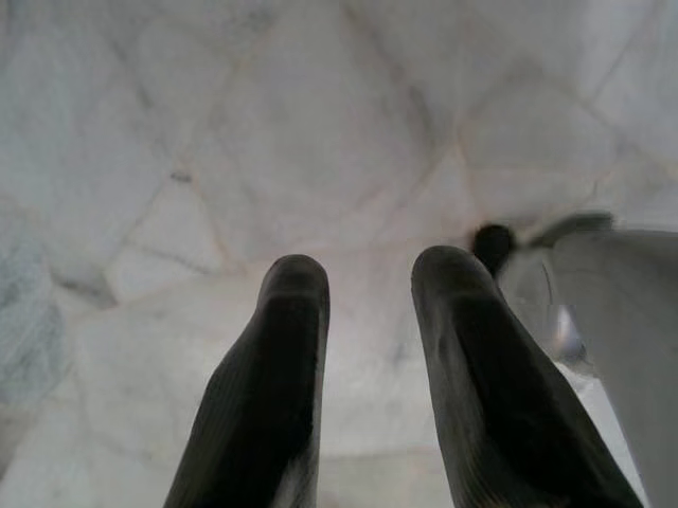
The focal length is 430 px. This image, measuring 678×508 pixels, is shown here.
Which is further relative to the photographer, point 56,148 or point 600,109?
point 56,148

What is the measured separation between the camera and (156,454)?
0.702 metres

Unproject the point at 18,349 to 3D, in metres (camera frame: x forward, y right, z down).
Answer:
(0.704, -0.533, 0.159)

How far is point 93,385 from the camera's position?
2.295ft

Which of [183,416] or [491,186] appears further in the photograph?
[183,416]

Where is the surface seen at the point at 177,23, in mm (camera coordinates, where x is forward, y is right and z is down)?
(631, -243, -338)

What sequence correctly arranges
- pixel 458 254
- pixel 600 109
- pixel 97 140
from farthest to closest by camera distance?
pixel 97 140, pixel 600 109, pixel 458 254

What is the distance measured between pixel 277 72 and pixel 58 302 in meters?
0.503

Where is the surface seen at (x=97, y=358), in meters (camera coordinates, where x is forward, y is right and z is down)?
(0.694, -0.396, 0.171)

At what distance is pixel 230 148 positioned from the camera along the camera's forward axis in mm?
639

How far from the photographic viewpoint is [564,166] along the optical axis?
60.2 centimetres

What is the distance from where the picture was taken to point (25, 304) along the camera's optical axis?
0.695 metres

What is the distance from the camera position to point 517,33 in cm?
59.7

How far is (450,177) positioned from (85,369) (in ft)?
2.141

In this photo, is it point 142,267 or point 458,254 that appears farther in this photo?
point 142,267

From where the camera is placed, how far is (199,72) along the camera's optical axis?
0.633 m

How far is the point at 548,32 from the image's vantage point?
59.7 centimetres

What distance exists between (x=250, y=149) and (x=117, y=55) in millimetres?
248

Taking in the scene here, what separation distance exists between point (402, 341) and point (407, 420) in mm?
126

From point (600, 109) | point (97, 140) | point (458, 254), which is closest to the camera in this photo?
point (458, 254)

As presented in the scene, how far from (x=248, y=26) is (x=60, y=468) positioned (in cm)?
77.7

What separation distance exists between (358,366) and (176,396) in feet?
0.977

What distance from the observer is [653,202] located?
0.597 m
